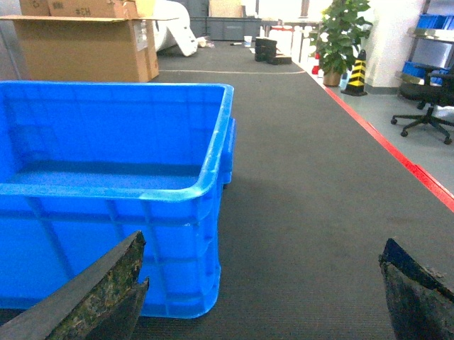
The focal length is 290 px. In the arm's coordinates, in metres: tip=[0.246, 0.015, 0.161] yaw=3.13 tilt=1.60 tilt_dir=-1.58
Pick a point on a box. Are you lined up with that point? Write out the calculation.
Box: pixel (114, 212)
Spot straight below the gripper: below the image
Offset right in the image ≈ -0.102 m
Offset up in the image ≈ 0.102 m
Image right, in the arm's axes = (cos(yaw), sin(yaw)) = (cos(3.13), sin(3.13)) = (-1.000, 0.012)
Image up, in the arm's axes = (-sin(yaw), cos(yaw)) = (-0.012, -1.000)
Move = offset right · image right + offset up · image up = -0.102 · (-1.000, 0.012) + 0.102 · (-0.012, -1.000) = (0.101, -0.103) m
New position = tip + move = (0.246, 0.015) + (0.101, -0.103) = (0.347, -0.088) m
Length of the move = √(0.101² + (-0.103)²) = 0.144 m
Lined up (within 0.02 m)? 0.144 ≥ 0.02, so no
